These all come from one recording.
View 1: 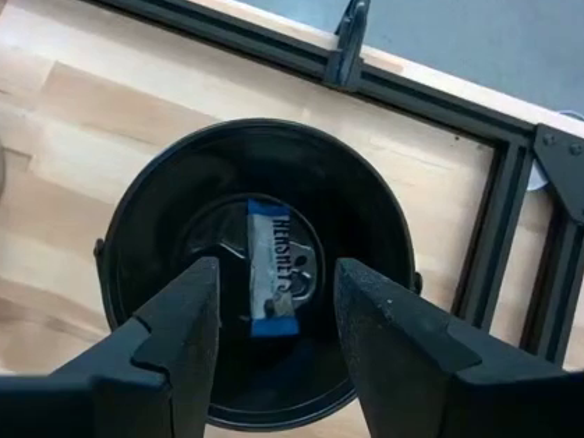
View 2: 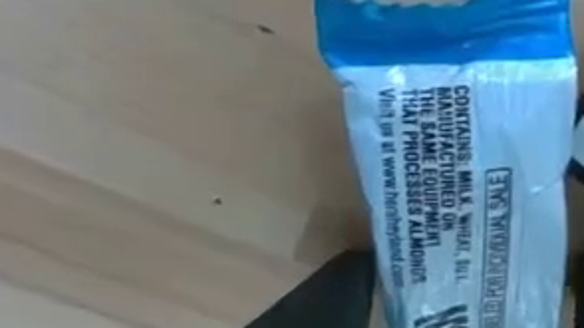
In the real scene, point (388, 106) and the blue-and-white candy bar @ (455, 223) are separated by 0.8 in, point to point.
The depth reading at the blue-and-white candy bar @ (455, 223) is 3.4 in.
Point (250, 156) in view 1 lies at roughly 10.4 in from the camera.
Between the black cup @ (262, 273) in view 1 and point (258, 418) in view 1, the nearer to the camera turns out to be point (258, 418) in view 1.
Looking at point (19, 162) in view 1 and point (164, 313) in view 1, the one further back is point (19, 162) in view 1.
